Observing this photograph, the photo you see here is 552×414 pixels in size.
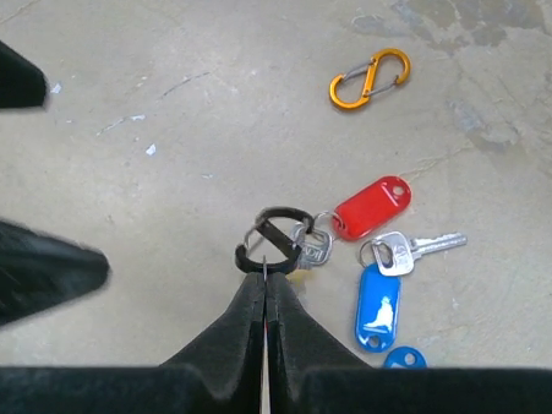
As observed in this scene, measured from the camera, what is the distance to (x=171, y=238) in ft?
0.890

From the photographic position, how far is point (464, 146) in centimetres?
28.1

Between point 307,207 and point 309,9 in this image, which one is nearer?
point 307,207

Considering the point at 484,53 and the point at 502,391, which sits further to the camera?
the point at 484,53

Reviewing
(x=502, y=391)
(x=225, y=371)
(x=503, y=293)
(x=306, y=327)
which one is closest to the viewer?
(x=502, y=391)

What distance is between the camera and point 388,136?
0.926 ft

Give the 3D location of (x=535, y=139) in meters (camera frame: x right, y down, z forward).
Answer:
(0.151, -0.039, 0.281)

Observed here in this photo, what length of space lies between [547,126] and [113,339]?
0.907 ft

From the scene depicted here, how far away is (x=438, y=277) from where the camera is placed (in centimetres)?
26.5

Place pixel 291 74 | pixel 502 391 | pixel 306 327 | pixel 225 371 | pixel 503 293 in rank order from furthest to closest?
pixel 291 74 → pixel 503 293 → pixel 306 327 → pixel 225 371 → pixel 502 391

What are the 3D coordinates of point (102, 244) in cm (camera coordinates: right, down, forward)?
(-9.9, 2.1, 27.1)

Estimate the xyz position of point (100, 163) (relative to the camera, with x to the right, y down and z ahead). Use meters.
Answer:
(-0.102, -0.025, 0.281)

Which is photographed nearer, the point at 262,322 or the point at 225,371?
the point at 225,371

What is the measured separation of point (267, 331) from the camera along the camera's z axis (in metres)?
0.098

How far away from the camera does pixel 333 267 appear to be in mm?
267

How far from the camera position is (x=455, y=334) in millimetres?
259

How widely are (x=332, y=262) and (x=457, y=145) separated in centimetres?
10.0

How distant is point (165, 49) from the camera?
295mm

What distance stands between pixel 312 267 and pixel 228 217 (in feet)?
0.182

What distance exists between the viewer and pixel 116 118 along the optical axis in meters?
0.286

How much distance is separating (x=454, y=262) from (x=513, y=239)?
36mm

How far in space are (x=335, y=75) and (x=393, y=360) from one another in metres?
0.167

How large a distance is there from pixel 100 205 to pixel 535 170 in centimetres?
25.0
